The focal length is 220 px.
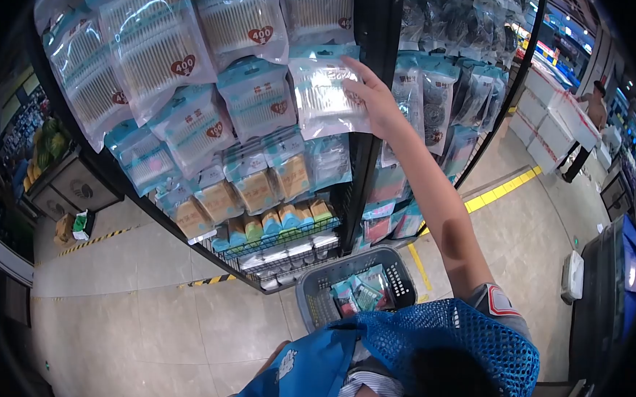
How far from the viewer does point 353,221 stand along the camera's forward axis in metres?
0.740

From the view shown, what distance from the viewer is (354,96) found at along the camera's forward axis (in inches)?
11.33

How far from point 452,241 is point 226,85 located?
40.6cm

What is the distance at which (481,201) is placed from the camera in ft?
5.172

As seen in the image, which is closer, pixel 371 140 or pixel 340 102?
pixel 340 102

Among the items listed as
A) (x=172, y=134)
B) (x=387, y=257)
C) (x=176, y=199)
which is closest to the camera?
(x=172, y=134)

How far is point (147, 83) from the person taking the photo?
0.182 metres

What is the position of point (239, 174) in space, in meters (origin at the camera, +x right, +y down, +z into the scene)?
(-0.159, -0.049, 0.431)

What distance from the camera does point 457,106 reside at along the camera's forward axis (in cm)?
50.3

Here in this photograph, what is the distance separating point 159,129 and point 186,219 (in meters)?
0.245

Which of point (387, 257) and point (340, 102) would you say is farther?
point (387, 257)

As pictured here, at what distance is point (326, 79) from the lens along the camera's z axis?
272 mm

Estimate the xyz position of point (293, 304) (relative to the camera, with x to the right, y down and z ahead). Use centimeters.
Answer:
(-15.5, 66.8, 128.5)

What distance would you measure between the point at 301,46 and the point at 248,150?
24.3cm

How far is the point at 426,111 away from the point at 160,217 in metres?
0.641

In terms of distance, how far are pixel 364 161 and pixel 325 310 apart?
1017 millimetres

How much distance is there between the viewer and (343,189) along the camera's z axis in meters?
0.728

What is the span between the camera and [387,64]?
0.289 metres

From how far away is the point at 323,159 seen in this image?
1.741 ft

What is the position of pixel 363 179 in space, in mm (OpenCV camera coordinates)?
(111, -46, 534)

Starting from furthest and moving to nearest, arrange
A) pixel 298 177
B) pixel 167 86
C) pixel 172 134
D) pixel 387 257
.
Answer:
pixel 387 257 → pixel 298 177 → pixel 172 134 → pixel 167 86

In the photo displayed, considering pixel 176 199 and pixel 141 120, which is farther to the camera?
pixel 176 199

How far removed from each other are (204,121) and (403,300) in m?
1.085
